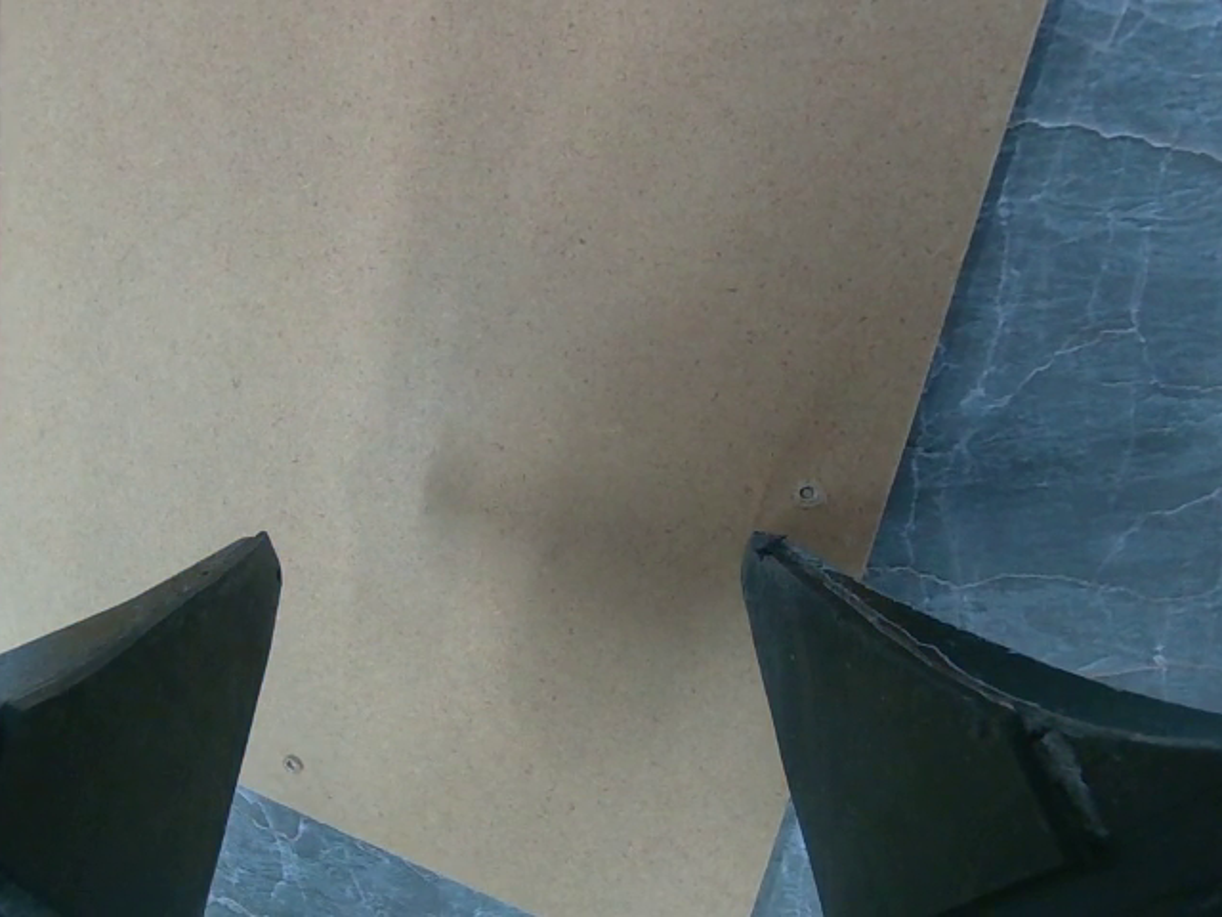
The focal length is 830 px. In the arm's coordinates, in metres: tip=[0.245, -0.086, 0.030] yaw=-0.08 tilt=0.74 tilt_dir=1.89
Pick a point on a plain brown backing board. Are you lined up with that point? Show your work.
Plain brown backing board: at (472, 276)
Spot straight below the gripper: (543, 521)
Error right in the image ~ -0.015 m
Error up in the image ~ 0.049 m
Image right, in the arm's axes = (cos(yaw), sin(yaw)) = (cos(-0.08), sin(-0.08)) = (0.997, -0.080)
Image up, in the arm's axes = (-sin(yaw), cos(yaw)) = (0.080, 0.997)
Move = error right * image right + error up * image up = -0.015 * (0.997, -0.080) + 0.049 * (0.080, 0.997) = (-0.011, 0.050) m
New position = tip + move = (0.245, -0.086) + (-0.011, 0.050) = (0.234, -0.036) m
Distance to move = sqrt((-0.011)**2 + 0.050**2) = 0.051 m
Lined up (within 0.02 m)? 0.051 >= 0.02, so no
